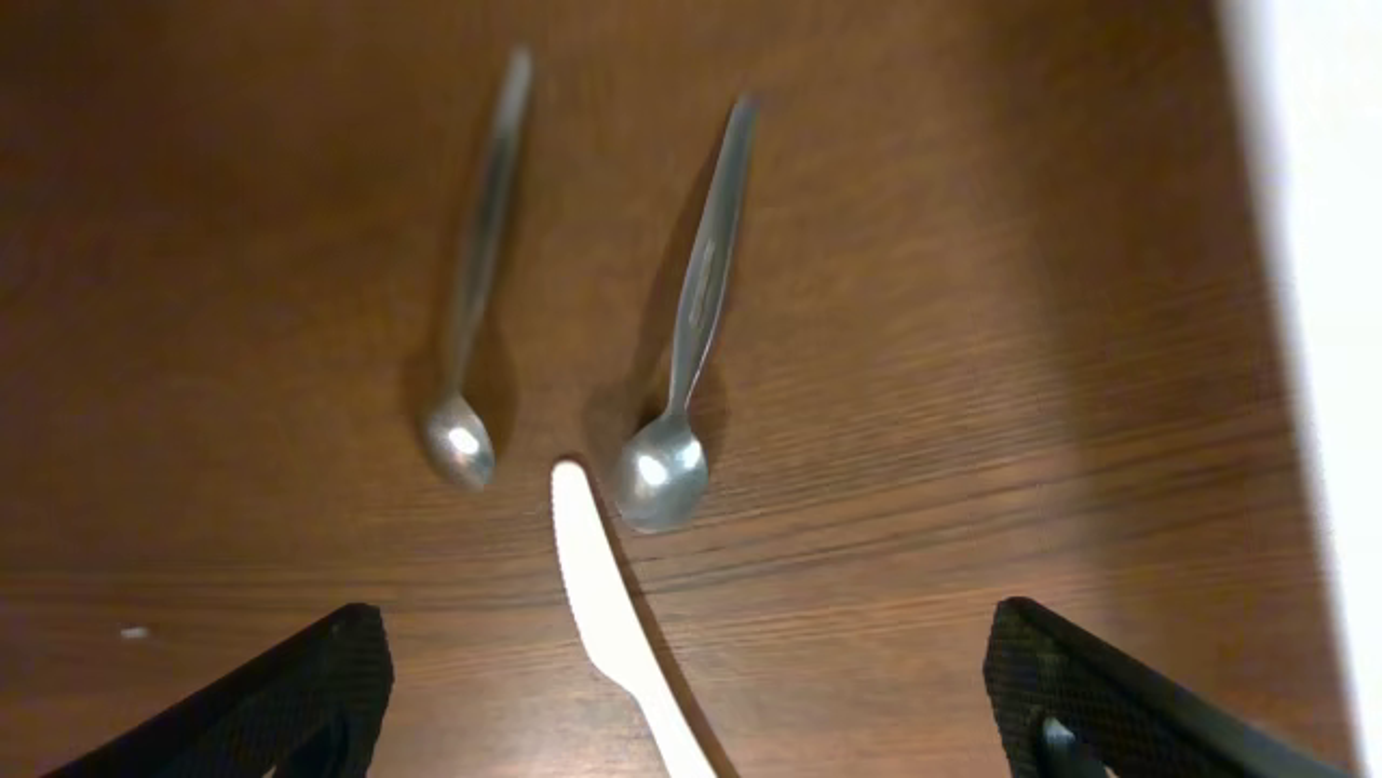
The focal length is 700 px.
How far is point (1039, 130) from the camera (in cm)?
18.1
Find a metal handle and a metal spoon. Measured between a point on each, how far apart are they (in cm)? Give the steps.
Metal handle: at (707, 269), depth ≈ 20.6 cm
Metal spoon: at (454, 428), depth ≈ 23.3 cm
Difference in the image plane ≈ 9.6 cm
Depth difference = 23.3 − 20.6 = 2.7 cm
Distance = √(difference in the image plane² + depth difference²) = √(9.6² + 2.7²) = 10.0 cm
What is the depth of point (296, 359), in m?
0.24
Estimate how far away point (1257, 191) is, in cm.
17.3
